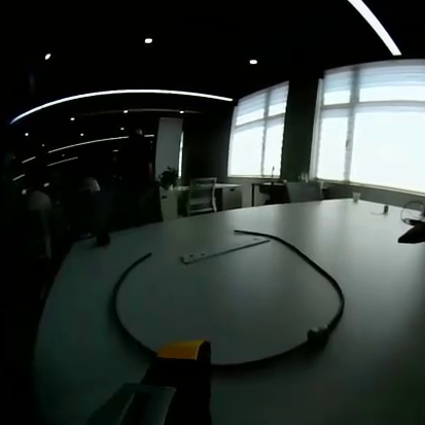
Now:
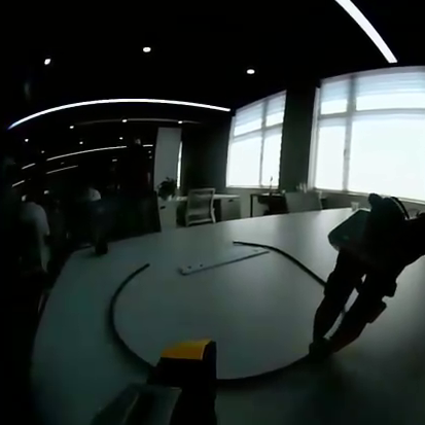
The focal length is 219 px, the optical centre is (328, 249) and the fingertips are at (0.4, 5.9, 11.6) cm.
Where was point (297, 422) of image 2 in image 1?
[292, 409]
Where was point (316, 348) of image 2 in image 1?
[314, 336]
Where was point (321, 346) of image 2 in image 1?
[319, 334]
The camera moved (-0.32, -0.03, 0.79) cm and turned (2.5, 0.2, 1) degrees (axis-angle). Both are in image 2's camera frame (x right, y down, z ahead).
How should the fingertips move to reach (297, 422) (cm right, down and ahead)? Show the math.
Match in image 1: (292, 409)
Lens distortion: too large to triangulate
Estimated depth: about 16.6 cm
Right of the camera: about -3.1 cm
Down from the camera: about 17.2 cm
From the fingertips = (right, down, depth) - fingertips = (-3.1, 17.2, 16.6) - (0.4, 5.9, 11.6) = (-3.5, 11.3, 5.0) cm
Between the fingers? no
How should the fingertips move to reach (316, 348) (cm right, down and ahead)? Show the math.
Match in image 1: (314, 336)
Lens distortion: small
Without the rotation = (314, 336) rotated by (-2.5, -0.2, -1) degrees = (315, 348)
Shift in x = 315 - 316 = -1 px, too small to triangulate
Estimated depth: about 26.1 cm
Right of the camera: about -1.6 cm
Down from the camera: about 12.7 cm
From the fingertips = (right, down, depth) - fingertips = (-1.6, 12.7, 26.1) - (0.4, 5.9, 11.6) = (-2.0, 6.8, 14.5) cm
Between the fingers? no
